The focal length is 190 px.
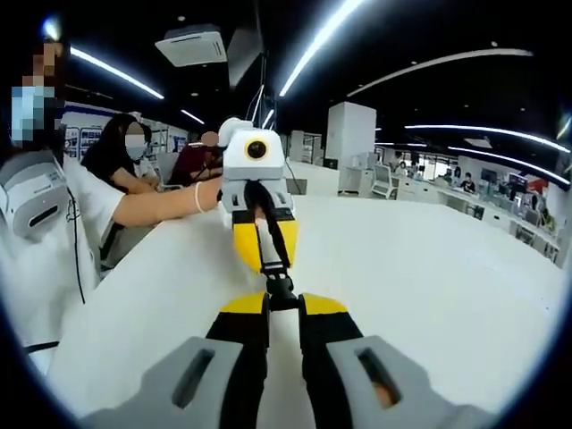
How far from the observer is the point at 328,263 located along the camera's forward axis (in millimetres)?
224

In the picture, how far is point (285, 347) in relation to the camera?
10.9 cm

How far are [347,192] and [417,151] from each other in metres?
2.779

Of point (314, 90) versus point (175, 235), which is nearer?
point (175, 235)

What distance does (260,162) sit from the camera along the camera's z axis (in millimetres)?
226

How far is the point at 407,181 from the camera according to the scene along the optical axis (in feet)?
8.150

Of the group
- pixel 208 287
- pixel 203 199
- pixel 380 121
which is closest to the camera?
pixel 208 287

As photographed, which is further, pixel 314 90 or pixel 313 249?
pixel 314 90

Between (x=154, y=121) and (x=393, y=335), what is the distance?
6473mm

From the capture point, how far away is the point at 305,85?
3.849 m

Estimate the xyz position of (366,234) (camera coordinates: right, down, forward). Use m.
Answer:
(0.147, 0.038, 0.318)

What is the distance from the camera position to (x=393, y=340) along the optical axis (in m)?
0.106

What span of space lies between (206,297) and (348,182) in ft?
15.343

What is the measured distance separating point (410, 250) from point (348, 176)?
14.775ft

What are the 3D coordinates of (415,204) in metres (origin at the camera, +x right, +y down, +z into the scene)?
(0.558, -0.040, 0.673)

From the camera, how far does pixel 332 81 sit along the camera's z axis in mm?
3411

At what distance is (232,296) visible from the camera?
0.156m

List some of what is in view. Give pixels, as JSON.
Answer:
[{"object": "buckle", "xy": [280, 289]}]
